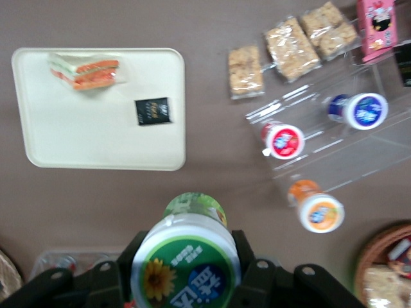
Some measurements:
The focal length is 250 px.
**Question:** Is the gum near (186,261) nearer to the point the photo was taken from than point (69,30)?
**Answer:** yes

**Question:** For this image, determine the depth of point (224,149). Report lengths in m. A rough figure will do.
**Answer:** About 0.56 m from the camera.

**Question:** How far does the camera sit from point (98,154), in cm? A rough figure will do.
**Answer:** It's 58 cm away.

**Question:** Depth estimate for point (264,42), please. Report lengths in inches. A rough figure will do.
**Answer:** Point (264,42) sits about 20 in away.

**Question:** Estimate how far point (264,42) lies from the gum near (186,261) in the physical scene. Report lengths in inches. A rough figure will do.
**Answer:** My estimate is 20 in.

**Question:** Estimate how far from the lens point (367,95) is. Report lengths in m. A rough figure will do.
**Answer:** Estimated at 0.36 m.

